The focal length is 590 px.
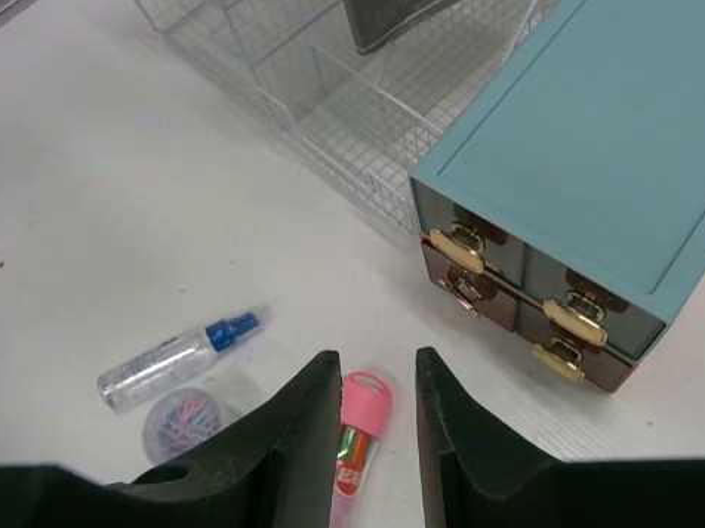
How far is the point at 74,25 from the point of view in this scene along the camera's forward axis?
2.323ft

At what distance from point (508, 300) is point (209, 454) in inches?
12.83

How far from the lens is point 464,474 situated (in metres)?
0.070

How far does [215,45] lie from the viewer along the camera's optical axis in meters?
0.645

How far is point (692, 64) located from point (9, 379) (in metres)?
0.564

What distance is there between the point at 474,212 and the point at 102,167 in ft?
1.386

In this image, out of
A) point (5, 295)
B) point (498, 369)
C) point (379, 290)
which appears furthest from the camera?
point (5, 295)

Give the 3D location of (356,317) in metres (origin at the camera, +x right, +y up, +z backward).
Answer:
(0.004, -0.043, -0.469)

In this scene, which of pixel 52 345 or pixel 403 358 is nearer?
pixel 403 358

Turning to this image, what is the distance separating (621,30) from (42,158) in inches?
21.71

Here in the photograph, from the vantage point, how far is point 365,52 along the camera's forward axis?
403 millimetres

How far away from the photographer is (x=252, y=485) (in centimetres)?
6.9

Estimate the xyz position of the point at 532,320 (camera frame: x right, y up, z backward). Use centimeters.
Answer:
(12.1, -3.8, -38.4)

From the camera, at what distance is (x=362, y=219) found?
50.8cm

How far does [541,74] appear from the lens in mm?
354

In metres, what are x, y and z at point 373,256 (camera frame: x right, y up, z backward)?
(0.019, 0.006, -0.490)

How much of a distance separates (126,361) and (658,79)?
17.42 inches

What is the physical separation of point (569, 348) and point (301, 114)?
34.3cm

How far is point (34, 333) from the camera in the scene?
526 mm

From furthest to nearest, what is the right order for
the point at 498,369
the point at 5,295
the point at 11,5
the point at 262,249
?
the point at 11,5
the point at 5,295
the point at 262,249
the point at 498,369

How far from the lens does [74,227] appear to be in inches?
22.48

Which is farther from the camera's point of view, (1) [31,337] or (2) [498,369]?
(1) [31,337]

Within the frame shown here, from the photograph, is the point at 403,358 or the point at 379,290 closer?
the point at 403,358
